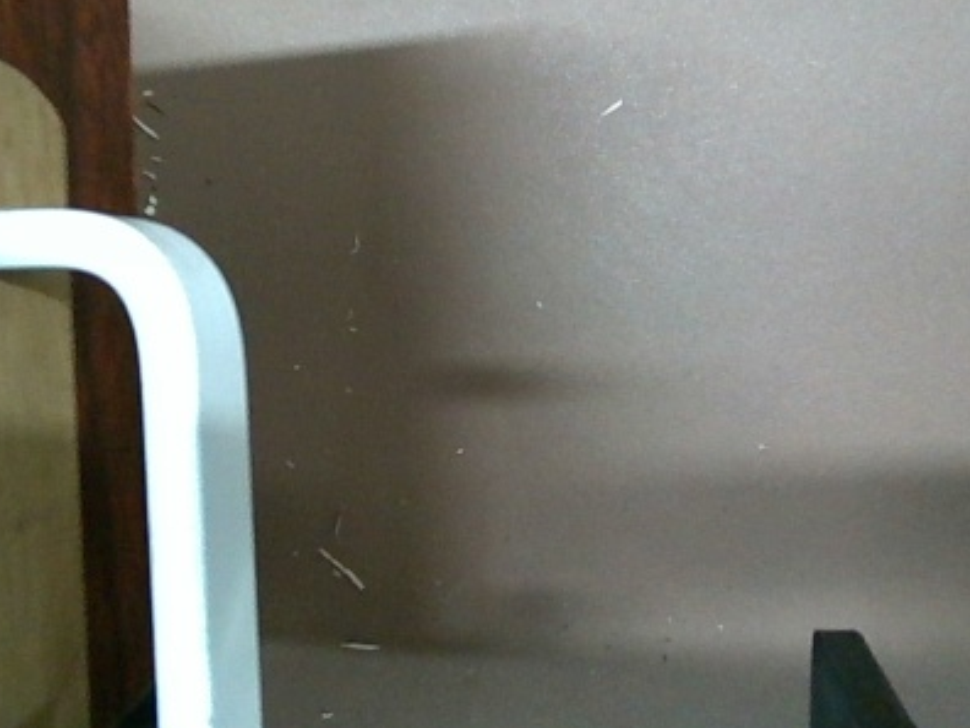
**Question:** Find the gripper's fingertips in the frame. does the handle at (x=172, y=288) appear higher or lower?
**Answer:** higher

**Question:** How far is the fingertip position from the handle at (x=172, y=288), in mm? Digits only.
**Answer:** 92

